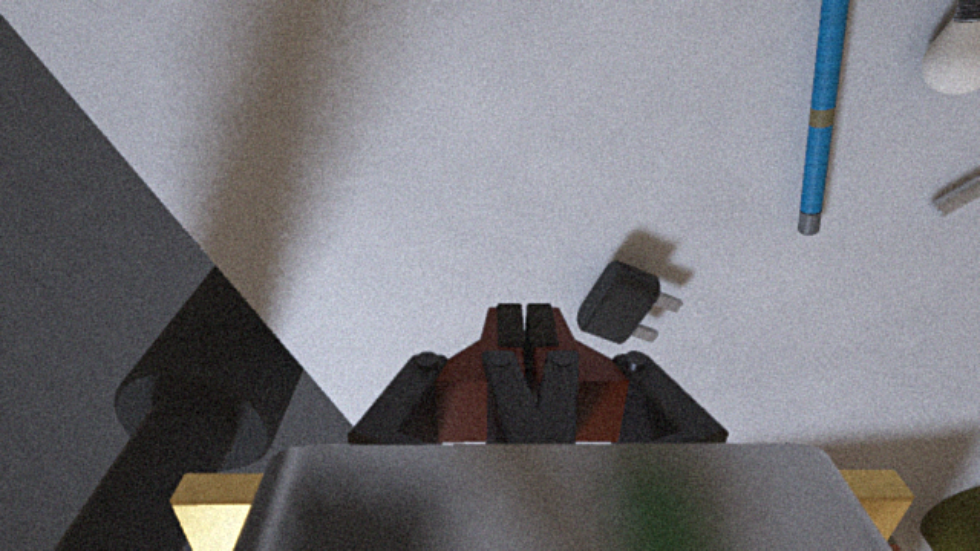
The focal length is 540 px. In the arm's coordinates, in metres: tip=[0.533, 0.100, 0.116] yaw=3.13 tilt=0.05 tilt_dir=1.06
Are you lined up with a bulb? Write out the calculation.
Bulb: pixel (956, 52)
Where the gripper would land: (511, 150)
Offset right in the image ≈ 0.159 m
Offset up in the image ≈ 0.047 m
Image right, in the arm's axes = (cos(yaw), sin(yaw)) = (cos(3.13), sin(3.13)) = (-1.000, 0.012)
Image up, in the arm's axes = (-sin(yaw), cos(yaw)) = (-0.012, -1.000)
Move = offset right × image right + offset up × image up = 0.159 × (-1.000, 0.012) + 0.047 × (-0.012, -1.000) = (-0.160, -0.045) m
Target = tip + move = (0.533, 0.100) + (-0.160, -0.045) = (0.373, 0.055) m
Length of the move = √((-0.160)² + (-0.045)²) = 0.166 m
Lined up (within 0.02 m)? 0.166 ≥ 0.02, so no
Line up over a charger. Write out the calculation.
Charger: pixel (623, 303)
Where the gripper would land: (511, 150)
Offset right in the image ≈ 0.056 m
Offset up in the image ≈ -0.069 m
Image right, in the arm's axes = (cos(yaw), sin(yaw)) = (cos(3.13), sin(3.13)) = (-1.000, 0.012)
Image up, in the arm's axes = (-sin(yaw), cos(yaw)) = (-0.012, -1.000)
Move = offset right × image right + offset up × image up = 0.056 × (-1.000, 0.012) + (-0.069) × (-0.012, -1.000) = (-0.055, 0.070) m
Target = tip + move = (0.533, 0.100) + (-0.055, 0.070) = (0.478, 0.170) m
Length of the move = √((-0.055)² + 0.070²) = 0.089 m
Lined up before the move (within 0.02 m)? 0.089 ≥ 0.02, so no
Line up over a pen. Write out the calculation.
Pen: pixel (823, 112)
Where the gripper would land: (511, 150)
Offset right in the image ≈ 0.126 m
Offset up in the image ≈ 0.021 m
Image right, in the arm's axes = (cos(yaw), sin(yaw)) = (cos(3.13), sin(3.13)) = (-1.000, 0.012)
Image up, in the arm's axes = (-sin(yaw), cos(yaw)) = (-0.012, -1.000)
Move = offset right × image right + offset up × image up = 0.126 × (-1.000, 0.012) + 0.021 × (-0.012, -1.000) = (-0.126, -0.019) m
Target = tip + move = (0.533, 0.100) + (-0.126, -0.019) = (0.407, 0.081) m
Length of the move = √((-0.126)² + (-0.019)²) = 0.127 m
Lined up before the move (within 0.02 m)? 0.127 ≥ 0.02, so no
